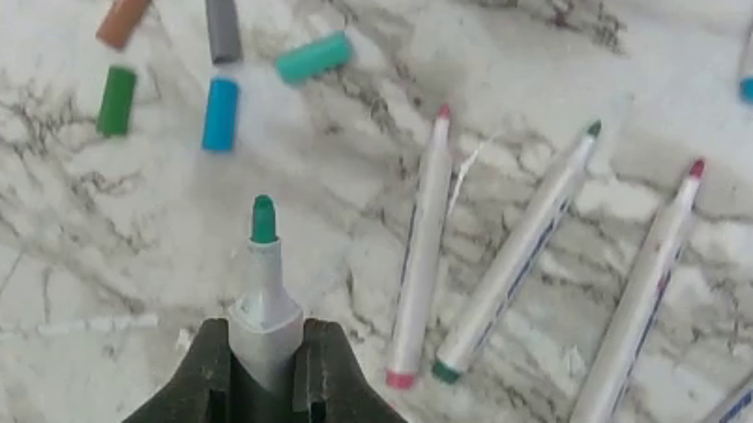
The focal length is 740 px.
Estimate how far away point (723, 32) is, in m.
0.264
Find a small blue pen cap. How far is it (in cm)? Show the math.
Location: (223, 90)
Opposite edges: (217, 151), (224, 78)
Size in pixels = sqrt((224 - 217)**2 + (151 - 78)**2) = 73 px
Actual size ~ 3.1 cm
Distance = focal length * actual size / size in pixels = 740 * 3.1 / 73 = 31.4 cm
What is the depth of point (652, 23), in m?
0.271
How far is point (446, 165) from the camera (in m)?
0.285
